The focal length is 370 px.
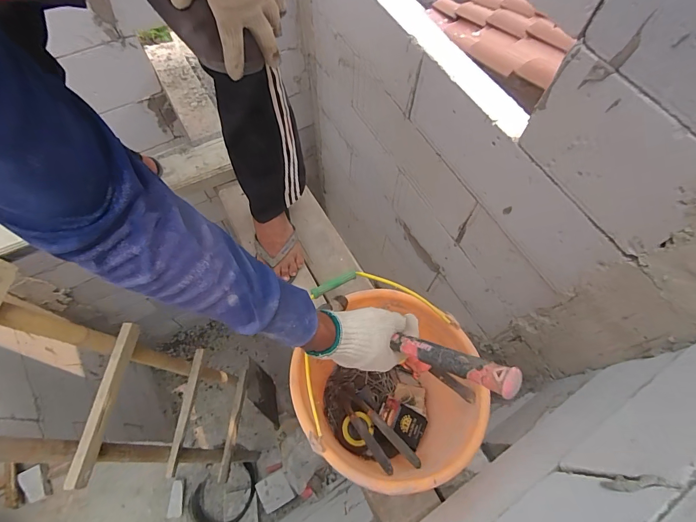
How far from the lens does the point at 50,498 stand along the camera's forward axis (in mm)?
2056

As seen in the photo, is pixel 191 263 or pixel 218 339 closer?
pixel 191 263

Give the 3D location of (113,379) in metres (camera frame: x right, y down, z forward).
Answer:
(-0.765, 0.385, 1.216)

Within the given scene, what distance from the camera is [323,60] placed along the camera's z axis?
4.301 feet

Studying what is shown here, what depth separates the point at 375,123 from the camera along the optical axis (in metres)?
1.156

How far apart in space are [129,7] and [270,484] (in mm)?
2320

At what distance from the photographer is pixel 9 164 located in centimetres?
21.1

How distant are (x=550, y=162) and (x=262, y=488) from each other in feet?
7.521

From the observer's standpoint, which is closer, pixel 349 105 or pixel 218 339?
pixel 349 105

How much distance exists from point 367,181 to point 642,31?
1015 mm

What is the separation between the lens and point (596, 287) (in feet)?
2.220

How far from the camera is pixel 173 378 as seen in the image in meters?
2.449

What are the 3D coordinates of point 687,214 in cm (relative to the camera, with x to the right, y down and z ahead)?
(44.9, -6.2, 49.4)

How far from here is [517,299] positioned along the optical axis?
916 mm

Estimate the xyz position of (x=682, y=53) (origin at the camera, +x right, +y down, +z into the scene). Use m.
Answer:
(0.384, -0.239, 0.429)

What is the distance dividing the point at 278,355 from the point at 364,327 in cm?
213.8

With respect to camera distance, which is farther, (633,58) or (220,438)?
(220,438)

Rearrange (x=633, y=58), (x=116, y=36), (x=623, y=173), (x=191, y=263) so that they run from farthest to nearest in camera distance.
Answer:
1. (x=116, y=36)
2. (x=623, y=173)
3. (x=633, y=58)
4. (x=191, y=263)

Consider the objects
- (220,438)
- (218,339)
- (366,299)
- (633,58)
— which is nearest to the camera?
(633,58)

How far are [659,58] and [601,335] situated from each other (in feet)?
1.552

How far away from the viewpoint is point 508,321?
0.995m

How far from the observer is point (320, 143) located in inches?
63.83

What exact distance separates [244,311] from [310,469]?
5.729 feet
